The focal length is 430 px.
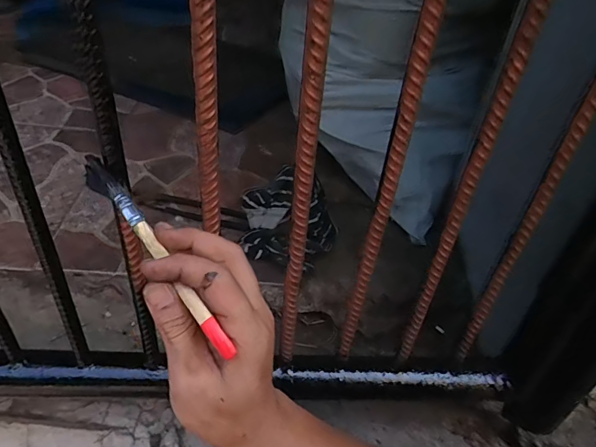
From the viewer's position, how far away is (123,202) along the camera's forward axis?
0.266 metres

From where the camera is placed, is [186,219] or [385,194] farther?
[186,219]

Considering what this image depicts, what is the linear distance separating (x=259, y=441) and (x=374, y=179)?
1.971ft

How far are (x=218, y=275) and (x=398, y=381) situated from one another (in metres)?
0.288

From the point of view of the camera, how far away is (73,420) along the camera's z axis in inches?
19.71

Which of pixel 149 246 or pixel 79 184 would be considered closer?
pixel 149 246

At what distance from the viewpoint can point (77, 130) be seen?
0.924 metres

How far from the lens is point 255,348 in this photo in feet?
0.776

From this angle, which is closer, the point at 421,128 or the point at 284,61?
the point at 421,128

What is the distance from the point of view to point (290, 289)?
1.195ft

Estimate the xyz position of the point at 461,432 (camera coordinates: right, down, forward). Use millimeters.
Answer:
(218, 278, 567)

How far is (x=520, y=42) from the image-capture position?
0.814 ft

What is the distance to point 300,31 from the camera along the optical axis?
0.868 m

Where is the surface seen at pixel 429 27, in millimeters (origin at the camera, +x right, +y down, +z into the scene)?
(73, -109, 237)

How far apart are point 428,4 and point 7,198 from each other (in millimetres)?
780

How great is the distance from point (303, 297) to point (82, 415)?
0.327m

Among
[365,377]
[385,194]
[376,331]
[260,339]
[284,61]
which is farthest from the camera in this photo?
[284,61]

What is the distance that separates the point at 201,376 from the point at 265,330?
43 millimetres

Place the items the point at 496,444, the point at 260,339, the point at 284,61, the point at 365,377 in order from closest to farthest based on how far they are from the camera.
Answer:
the point at 260,339 < the point at 365,377 < the point at 496,444 < the point at 284,61

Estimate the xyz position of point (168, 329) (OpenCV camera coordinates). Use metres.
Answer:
(-0.073, 0.060, 0.241)

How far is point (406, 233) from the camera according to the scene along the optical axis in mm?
785

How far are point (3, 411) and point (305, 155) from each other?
19.30 inches

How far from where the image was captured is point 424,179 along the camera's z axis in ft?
2.422
